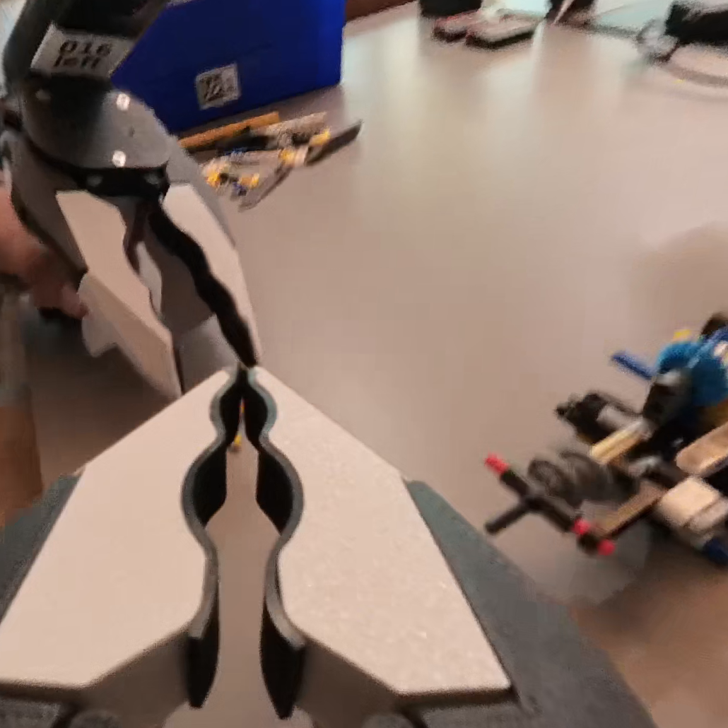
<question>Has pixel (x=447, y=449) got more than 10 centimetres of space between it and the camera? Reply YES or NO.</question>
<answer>YES</answer>
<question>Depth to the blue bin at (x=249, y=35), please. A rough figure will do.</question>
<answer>55 centimetres</answer>
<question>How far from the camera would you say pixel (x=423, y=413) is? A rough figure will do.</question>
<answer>26 centimetres</answer>
